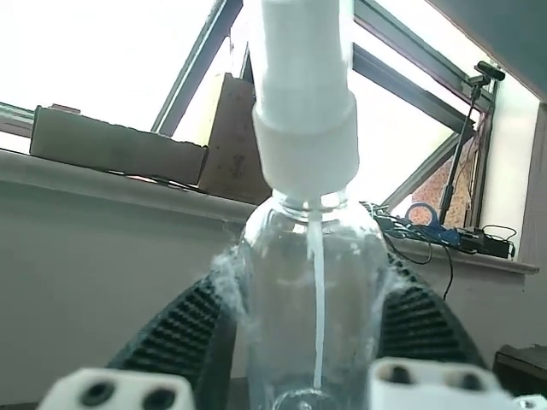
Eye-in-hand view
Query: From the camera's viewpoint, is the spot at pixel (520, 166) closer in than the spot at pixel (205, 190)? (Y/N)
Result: N.
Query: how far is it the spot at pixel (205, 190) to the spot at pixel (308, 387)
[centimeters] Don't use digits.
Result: Forty-six centimetres.
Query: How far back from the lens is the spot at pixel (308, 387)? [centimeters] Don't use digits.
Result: Twelve centimetres.
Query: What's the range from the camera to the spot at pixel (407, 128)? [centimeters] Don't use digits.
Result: One hundred twenty-two centimetres.
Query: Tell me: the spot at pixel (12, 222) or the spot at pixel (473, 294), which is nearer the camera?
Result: The spot at pixel (12, 222).
